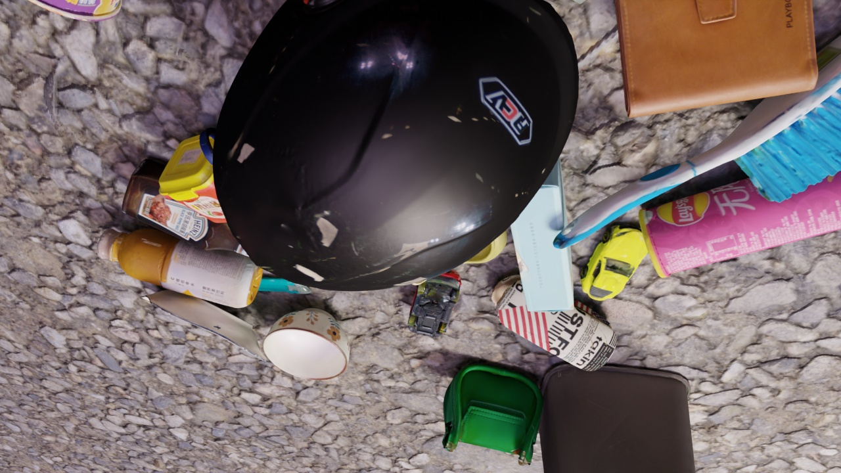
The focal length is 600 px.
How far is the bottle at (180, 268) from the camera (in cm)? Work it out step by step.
Opposite edges: (99, 240), (259, 286)
Actual span ~ 20.3 cm
Span in pixels = sqrt((259 - 99)**2 + (286 - 240)**2) = 166 px
Distance from the camera = focal length * actual span / span in pixels = 600 * 20.3 / 166 = 73.4 cm
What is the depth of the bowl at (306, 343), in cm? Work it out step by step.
Opposite edges: (262, 346), (350, 346)
Actual span ~ 11.7 cm
Span in pixels = 350 - 262 = 88 px
Distance from the camera = focal length * actual span / span in pixels = 600 * 11.7 / 88 = 79.8 cm
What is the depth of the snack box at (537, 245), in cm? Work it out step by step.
Opposite edges: (556, 163), (571, 309)
Actual span ~ 14.8 cm
Span in pixels = sqrt((571 - 556)**2 + (309 - 163)**2) = 147 px
Distance from the camera = focal length * actual span / span in pixels = 600 * 14.8 / 147 = 60.4 cm
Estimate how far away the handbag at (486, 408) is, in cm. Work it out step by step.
Opposite edges: (443, 403), (540, 421)
Actual span ~ 13.5 cm
Span in pixels = sqrt((540 - 443)**2 + (421 - 403)**2) = 99 px
Distance from the camera = focal length * actual span / span in pixels = 600 * 13.5 / 99 = 81.8 cm
